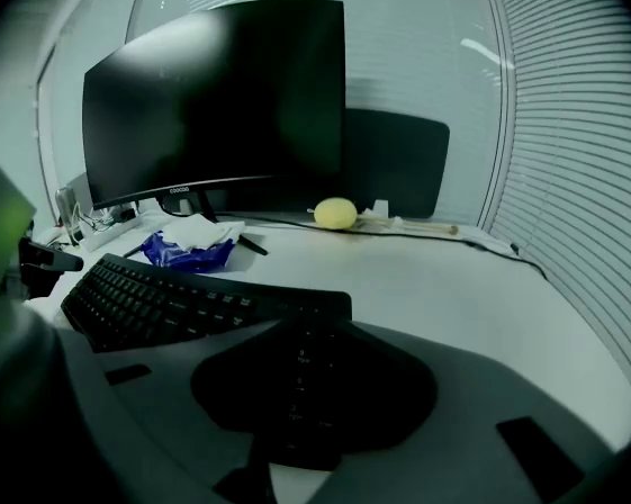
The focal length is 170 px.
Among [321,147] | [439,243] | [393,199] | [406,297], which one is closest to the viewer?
[406,297]

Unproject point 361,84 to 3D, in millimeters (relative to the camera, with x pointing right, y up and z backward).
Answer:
(110, 394, -290)

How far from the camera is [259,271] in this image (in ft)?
0.823

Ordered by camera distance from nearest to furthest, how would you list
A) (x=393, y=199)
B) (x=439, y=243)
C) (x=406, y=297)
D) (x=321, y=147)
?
1. (x=406, y=297)
2. (x=321, y=147)
3. (x=439, y=243)
4. (x=393, y=199)

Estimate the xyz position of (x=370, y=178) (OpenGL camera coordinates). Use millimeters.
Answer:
(127, 168, -358)

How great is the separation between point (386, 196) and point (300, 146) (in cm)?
23.7

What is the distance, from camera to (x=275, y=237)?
1.080 ft

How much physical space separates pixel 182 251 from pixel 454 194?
64.3 cm

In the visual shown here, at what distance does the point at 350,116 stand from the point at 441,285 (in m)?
0.356

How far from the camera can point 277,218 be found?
40.0 centimetres

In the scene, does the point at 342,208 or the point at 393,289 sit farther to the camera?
the point at 342,208

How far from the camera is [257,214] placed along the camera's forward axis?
417 mm

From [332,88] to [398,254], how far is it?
1.017ft

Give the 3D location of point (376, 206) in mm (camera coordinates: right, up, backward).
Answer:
(148, 110, -390)

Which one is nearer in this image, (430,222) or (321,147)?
(321,147)

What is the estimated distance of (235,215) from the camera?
0.406 meters

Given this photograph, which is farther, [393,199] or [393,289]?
[393,199]

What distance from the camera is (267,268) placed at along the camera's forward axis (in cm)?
25.7

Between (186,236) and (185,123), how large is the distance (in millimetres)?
198

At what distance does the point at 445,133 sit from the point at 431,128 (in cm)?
4.2

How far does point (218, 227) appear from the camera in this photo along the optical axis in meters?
0.272

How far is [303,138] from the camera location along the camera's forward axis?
0.815 feet

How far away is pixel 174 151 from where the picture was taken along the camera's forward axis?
0.220 metres
